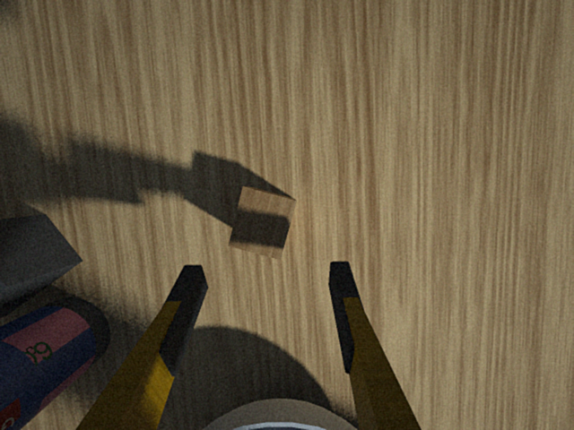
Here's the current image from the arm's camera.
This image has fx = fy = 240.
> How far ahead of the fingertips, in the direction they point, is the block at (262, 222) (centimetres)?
The block at (262, 222): 3.2 centimetres.
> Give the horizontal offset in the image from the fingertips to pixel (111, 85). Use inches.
My estimate is 4.6 inches to the left.
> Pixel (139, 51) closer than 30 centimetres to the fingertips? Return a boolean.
True
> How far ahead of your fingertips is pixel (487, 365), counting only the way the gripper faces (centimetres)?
1.7 centimetres in the pointing direction.
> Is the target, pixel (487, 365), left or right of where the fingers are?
Right!
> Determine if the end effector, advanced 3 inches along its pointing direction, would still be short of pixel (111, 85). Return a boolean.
True
